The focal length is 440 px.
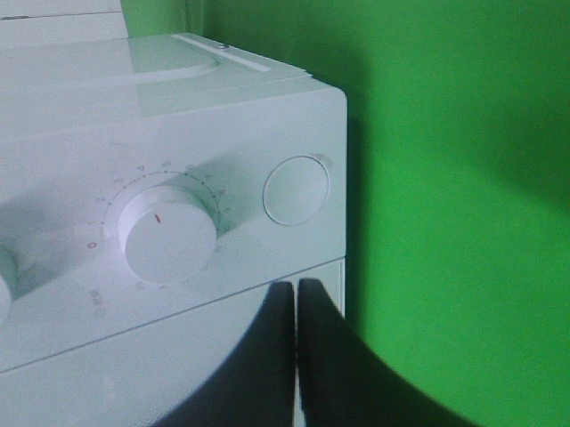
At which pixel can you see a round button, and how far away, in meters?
(296, 189), 0.212 meters

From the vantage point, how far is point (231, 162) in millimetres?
193

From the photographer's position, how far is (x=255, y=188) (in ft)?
0.664

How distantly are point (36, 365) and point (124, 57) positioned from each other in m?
0.199

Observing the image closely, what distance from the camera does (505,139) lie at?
6.12 inches

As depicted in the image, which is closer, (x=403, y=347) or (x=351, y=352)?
(x=351, y=352)

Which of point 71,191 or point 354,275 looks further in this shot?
point 354,275

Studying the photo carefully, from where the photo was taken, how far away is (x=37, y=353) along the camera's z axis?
0.621 ft

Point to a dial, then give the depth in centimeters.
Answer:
(169, 237), 17.6 centimeters

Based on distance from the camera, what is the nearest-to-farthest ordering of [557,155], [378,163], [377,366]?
[377,366], [557,155], [378,163]

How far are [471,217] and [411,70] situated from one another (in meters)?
0.066

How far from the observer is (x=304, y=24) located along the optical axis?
259mm

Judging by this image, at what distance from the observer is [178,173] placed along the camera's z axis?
0.185m

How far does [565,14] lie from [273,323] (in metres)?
0.118

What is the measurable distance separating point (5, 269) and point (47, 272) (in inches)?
0.79

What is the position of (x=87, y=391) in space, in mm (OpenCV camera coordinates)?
(-91, 90, 207)

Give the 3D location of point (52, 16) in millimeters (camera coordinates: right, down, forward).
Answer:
(-395, -308, 764)

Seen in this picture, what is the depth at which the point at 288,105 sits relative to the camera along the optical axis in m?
0.195

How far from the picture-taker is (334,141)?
0.694 ft
